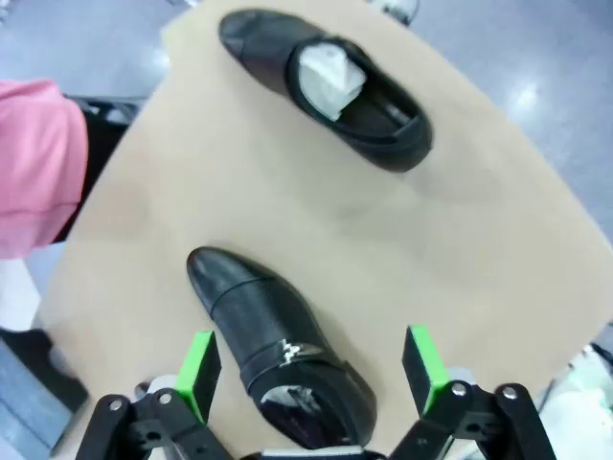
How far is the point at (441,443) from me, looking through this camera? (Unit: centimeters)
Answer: 7.3
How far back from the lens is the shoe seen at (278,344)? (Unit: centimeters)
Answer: 30.7
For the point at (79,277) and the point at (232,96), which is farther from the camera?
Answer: point at (79,277)
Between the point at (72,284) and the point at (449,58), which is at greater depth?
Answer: point at (449,58)
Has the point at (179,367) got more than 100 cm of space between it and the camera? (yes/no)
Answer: No.
